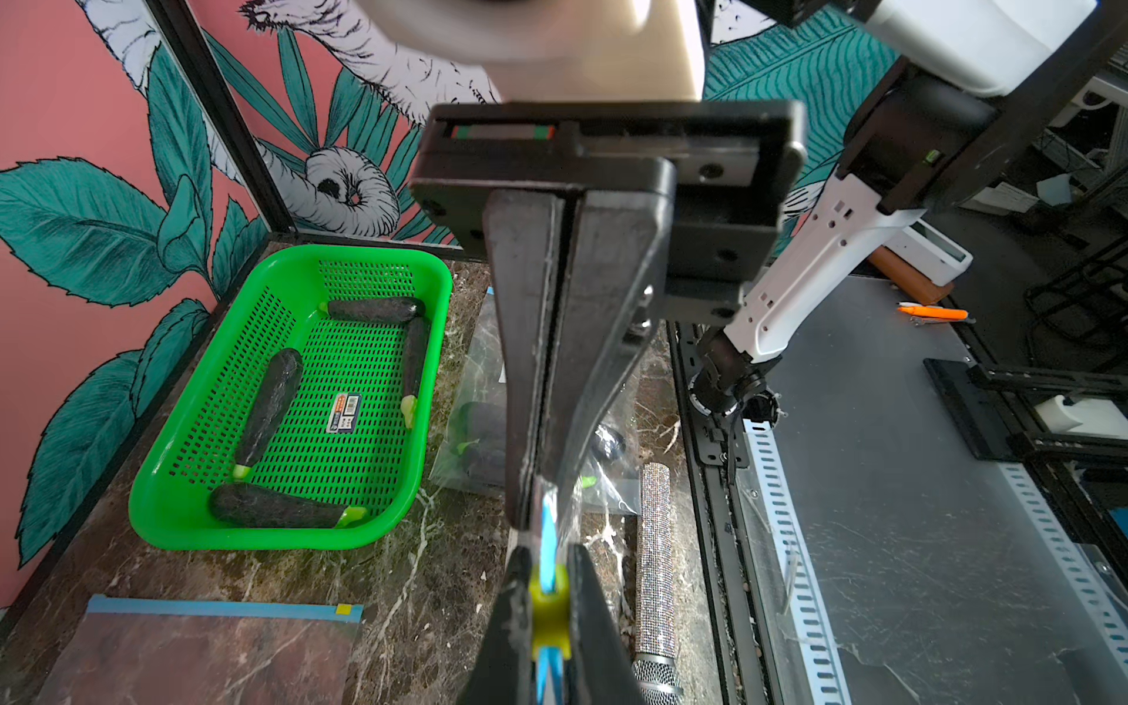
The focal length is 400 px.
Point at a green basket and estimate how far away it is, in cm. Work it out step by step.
Location: (362, 468)
Edge pixels: (265, 549), (315, 245)
Apparent size = √((315 - 265)² + (549 - 245)²) = 308 px
Actual size ≈ 38.3 cm
Distance = focal length × actual size / apparent size = 400 × 38.3 / 308 = 49.7 cm
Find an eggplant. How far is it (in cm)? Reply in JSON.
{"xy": [279, 385], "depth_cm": 51.8}
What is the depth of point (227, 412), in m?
0.474
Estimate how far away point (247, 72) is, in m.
0.584
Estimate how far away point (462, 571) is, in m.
0.446
